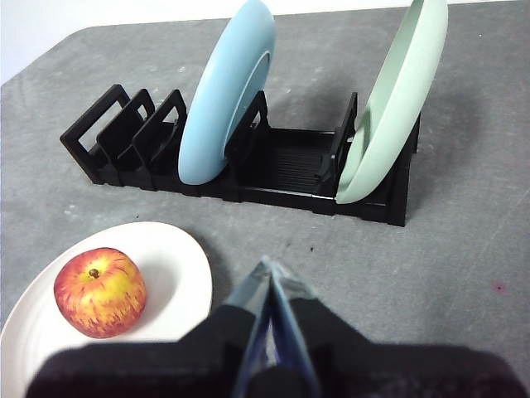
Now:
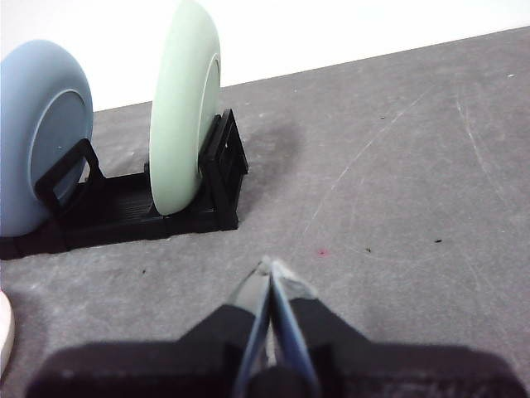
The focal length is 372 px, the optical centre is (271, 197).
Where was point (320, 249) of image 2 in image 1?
[498, 283]
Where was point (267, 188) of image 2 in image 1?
[439, 181]
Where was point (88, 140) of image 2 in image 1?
[262, 91]
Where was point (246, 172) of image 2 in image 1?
[415, 152]
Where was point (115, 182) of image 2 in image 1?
[280, 132]
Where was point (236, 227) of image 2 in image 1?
[403, 225]
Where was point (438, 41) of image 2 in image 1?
out of view
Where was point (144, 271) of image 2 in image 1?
[312, 249]
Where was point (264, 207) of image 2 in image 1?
[435, 207]
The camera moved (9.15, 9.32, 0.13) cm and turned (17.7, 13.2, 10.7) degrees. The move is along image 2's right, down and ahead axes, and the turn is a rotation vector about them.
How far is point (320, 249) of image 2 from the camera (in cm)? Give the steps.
Match in image 1: (498, 283)
Lens distortion: small
With the camera's turn undone = (498, 283) rotated by (-17.7, -13.2, -10.7) degrees = (432, 361)
Disparity in x = 432 - 320 = 112 px
Pixels from centre = 432 - 271 = 161 px
Depth = (focal length * move right - pixels from centre * move ahead) / disparity = (372 * 9.15 - 161 * 0.13) / 112 = (3403.8 - 20.93) / 112 = 3382.87 / 112 = 30.2 cm
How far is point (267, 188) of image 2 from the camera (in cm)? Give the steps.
Match in image 1: (439, 181)
Lens distortion: small
With the camera's turn undone = (439, 181) rotated by (-17.7, -13.2, -10.7) degrees = (351, 273)
Disparity in y = 273 - 188 = 85 px
Pixels from centre = 273 - 197 = 76 px
Depth = (focal length * move down - pixels from centre * move ahead) / disparity = (372 * 9.32 - 76 * 0.13) / 85 = (3467.04 - 9.88) / 85 = 3457.16 / 85 = 40.7 cm
